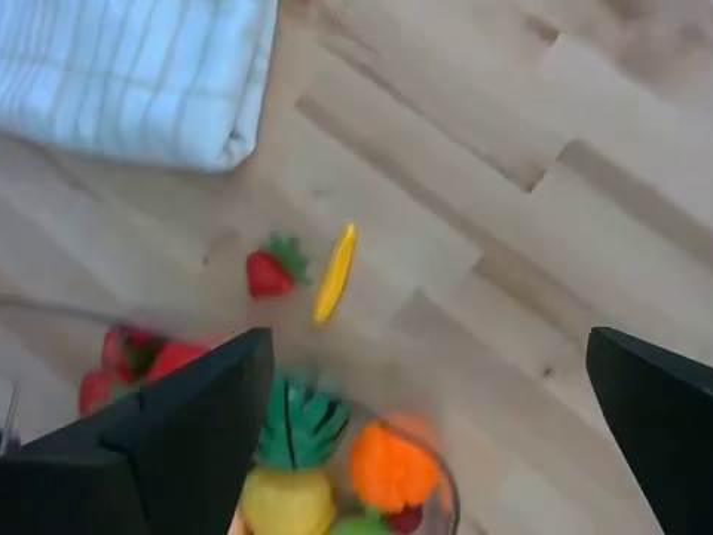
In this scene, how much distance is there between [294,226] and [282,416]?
0.402 ft

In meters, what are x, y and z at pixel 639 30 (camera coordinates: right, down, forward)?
(0.165, -0.139, 0.266)

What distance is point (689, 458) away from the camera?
72mm

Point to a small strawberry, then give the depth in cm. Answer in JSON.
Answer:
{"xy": [271, 274], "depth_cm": 29.8}

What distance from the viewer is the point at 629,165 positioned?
268mm

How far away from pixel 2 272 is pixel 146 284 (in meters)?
0.120

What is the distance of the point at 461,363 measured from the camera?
0.295 meters

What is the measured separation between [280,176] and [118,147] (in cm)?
10.4

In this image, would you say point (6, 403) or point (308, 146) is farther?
point (6, 403)

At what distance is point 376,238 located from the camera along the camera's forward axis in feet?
1.008

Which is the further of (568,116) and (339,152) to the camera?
(339,152)

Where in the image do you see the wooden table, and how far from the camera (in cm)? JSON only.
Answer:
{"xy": [550, 223], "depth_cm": 28.0}

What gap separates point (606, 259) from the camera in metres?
0.272

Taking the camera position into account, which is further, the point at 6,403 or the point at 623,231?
the point at 6,403

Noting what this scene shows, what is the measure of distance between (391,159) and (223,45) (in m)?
0.120

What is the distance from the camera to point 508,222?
0.939 feet

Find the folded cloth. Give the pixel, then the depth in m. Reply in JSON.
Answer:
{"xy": [106, 75], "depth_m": 0.324}

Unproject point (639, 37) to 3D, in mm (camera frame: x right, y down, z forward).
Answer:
(165, -134, 266)

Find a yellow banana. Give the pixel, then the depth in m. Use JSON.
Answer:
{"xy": [334, 274], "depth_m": 0.306}

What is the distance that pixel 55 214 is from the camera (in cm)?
36.7

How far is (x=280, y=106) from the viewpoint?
1.059 feet
